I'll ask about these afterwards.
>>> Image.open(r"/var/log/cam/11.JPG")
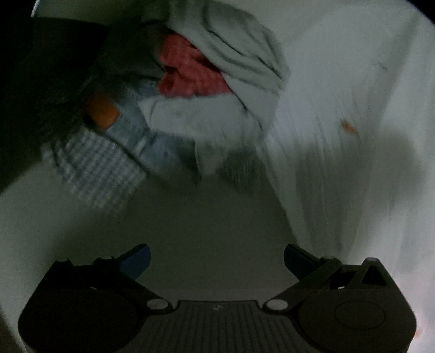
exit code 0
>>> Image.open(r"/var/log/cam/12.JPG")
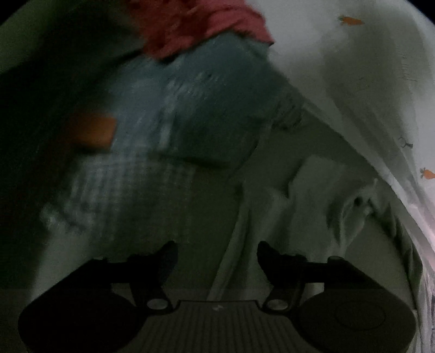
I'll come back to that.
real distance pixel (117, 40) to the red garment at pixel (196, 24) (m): 0.095
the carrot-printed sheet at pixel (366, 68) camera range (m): 0.338
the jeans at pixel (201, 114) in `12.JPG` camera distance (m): 0.237
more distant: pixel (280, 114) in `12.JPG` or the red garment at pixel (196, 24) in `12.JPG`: pixel (280, 114) in `12.JPG`
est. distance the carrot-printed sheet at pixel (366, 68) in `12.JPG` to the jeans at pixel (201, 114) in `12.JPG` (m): 0.486
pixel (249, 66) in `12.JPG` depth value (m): 0.265
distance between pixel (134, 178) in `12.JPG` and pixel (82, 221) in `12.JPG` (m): 0.073
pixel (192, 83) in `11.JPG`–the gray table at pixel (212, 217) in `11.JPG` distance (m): 0.237
